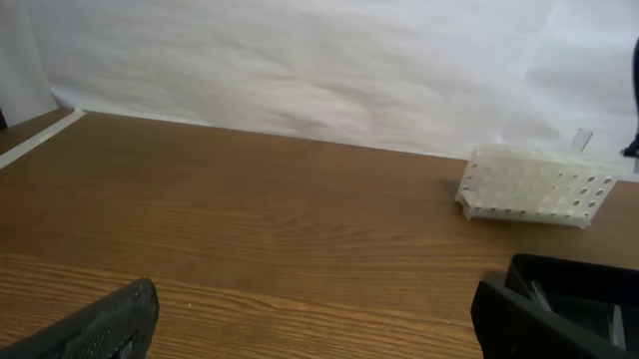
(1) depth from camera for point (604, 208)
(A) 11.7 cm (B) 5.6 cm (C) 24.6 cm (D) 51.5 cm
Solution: (D)
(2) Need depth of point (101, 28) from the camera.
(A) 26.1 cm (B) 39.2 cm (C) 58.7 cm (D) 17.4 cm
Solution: (C)
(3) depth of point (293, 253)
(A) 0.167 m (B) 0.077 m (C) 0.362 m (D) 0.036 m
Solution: (C)
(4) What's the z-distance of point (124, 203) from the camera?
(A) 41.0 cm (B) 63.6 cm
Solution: (A)
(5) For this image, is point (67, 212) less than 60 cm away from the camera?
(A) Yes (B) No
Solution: (A)
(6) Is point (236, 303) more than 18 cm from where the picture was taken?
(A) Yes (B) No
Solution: (A)
